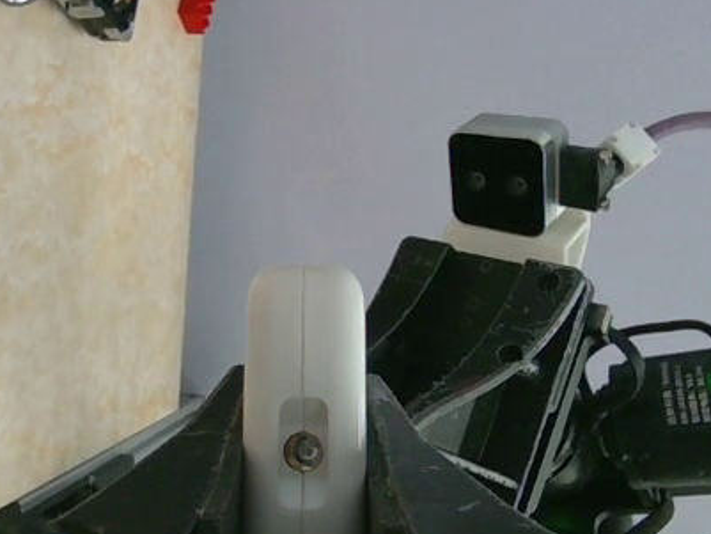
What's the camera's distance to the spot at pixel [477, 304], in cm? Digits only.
28.9
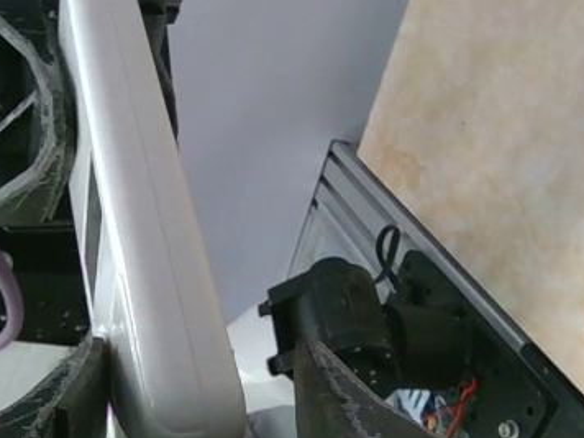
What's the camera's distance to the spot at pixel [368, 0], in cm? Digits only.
72.2
